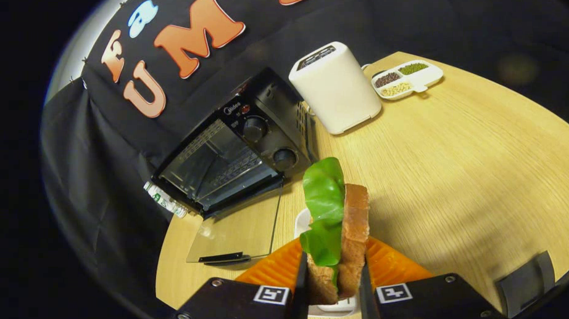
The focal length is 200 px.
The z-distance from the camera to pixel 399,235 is 0.193 meters.
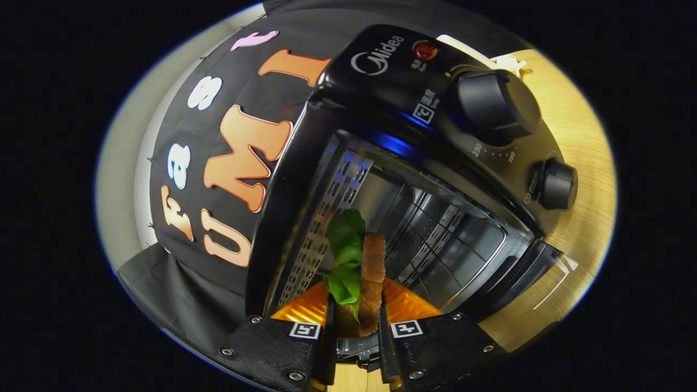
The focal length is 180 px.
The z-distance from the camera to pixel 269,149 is 0.495 meters.
